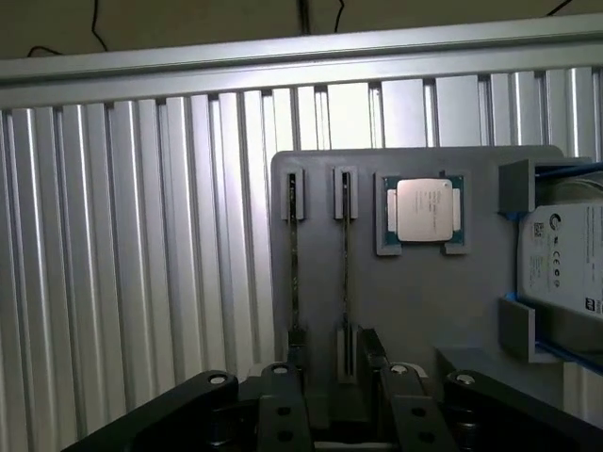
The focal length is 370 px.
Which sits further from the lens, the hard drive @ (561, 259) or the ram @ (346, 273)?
It would be the ram.
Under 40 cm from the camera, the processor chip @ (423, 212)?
yes
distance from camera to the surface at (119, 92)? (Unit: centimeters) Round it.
About 28 cm.
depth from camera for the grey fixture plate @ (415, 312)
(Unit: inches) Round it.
Its depth is about 10 in.
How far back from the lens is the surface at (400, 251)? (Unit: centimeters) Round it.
Its depth is about 25 cm.
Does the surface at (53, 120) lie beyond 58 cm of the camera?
no
